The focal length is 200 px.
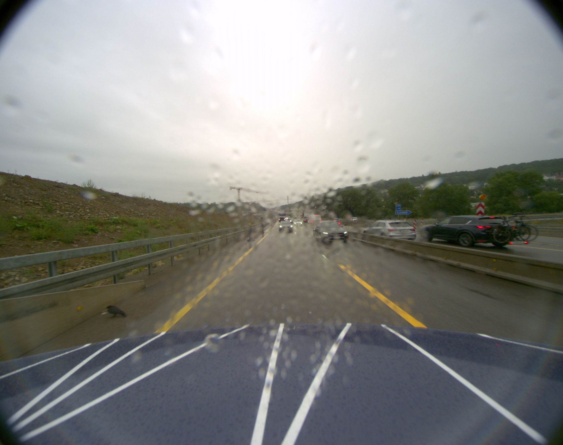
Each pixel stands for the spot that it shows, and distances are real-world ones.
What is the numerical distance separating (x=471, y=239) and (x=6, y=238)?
19483 millimetres

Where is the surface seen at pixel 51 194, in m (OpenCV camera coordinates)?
(-13.20, -1.71, 11.30)

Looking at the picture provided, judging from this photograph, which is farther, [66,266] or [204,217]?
[204,217]

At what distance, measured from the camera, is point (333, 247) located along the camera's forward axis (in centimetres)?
1159

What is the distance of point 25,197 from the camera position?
9.96 meters

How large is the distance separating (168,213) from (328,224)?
17204mm

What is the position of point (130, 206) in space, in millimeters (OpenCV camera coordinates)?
(-12800, -1484, 16651)

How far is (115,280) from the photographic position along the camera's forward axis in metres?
4.59

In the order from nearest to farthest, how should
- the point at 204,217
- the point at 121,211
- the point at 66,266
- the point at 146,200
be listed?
the point at 66,266
the point at 121,211
the point at 146,200
the point at 204,217

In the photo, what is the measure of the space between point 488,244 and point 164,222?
837 inches

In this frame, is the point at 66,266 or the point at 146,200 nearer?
the point at 66,266

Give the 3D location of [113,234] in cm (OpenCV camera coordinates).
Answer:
(-963, 54, 1129)

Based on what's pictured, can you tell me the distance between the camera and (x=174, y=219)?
21.2 meters

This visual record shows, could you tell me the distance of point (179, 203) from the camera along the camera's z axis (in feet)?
91.7

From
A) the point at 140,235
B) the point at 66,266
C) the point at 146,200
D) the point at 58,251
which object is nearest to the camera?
the point at 66,266

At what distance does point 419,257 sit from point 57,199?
61.1 feet

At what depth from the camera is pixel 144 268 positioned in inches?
220

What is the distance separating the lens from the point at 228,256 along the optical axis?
31.9 feet

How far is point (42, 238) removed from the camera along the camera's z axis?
767 centimetres

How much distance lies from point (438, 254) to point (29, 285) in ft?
41.1

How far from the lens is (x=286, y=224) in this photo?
2661 cm

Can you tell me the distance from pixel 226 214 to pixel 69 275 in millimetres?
42541

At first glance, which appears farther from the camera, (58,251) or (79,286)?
(58,251)
